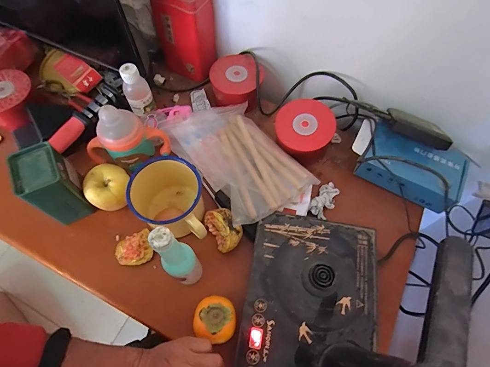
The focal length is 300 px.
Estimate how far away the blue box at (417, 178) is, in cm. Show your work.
Edges: (365, 149), (463, 190)
Actual span ≈ 19.0 cm
Span in pixels = √((463 − 365)² + (190 − 149)²) = 106 px
Distance = focal length × actual span ÷ span in pixels = 300 × 19.0 ÷ 106 = 53.8 cm
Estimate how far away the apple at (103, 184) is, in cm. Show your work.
Edges: (106, 163), (106, 211)
Actual span ≈ 8.1 cm
Span in pixels = 211 − 163 = 48 px
Distance = focal length × actual span ÷ span in pixels = 300 × 8.1 ÷ 48 = 50.6 cm
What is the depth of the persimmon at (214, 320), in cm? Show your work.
Edges: (215, 295), (215, 344)
Actual span ≈ 7.1 cm
Span in pixels = 344 − 295 = 49 px
Distance = focal length × actual span ÷ span in pixels = 300 × 7.1 ÷ 49 = 43.5 cm
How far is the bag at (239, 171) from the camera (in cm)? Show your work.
Edges: (200, 111), (280, 209)
Actual span ≈ 22.9 cm
Span in pixels = √((280 − 200)² + (209 − 111)²) = 127 px
Distance = focal length × actual span ÷ span in pixels = 300 × 22.9 ÷ 127 = 54.1 cm
